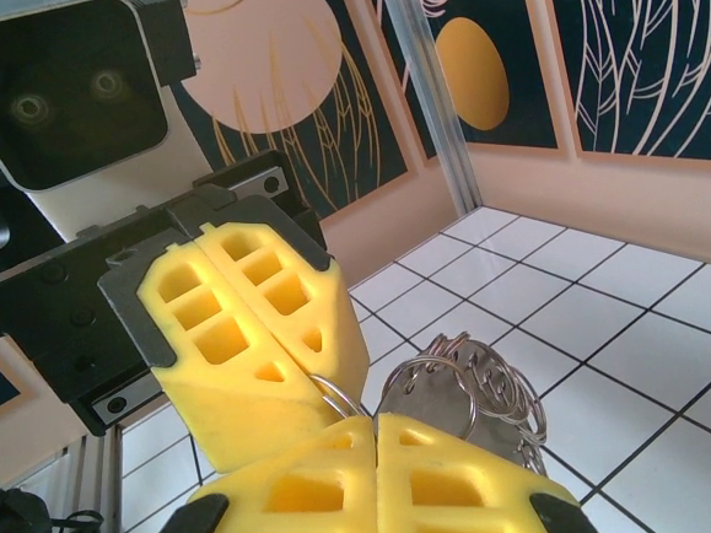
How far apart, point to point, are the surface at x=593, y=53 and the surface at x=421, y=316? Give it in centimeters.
The direct distance between the surface at x=593, y=53 and the surface at x=421, y=316 works out to 38.6 cm.
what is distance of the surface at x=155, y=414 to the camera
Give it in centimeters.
Along the camera's viewing axis, the surface at x=155, y=414 is 73.1 cm out.
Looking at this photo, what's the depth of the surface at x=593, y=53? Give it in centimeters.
The camera is separated from the surface at x=593, y=53 by 55.3 cm.
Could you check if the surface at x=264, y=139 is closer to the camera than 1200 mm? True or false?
true
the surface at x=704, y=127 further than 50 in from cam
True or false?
false
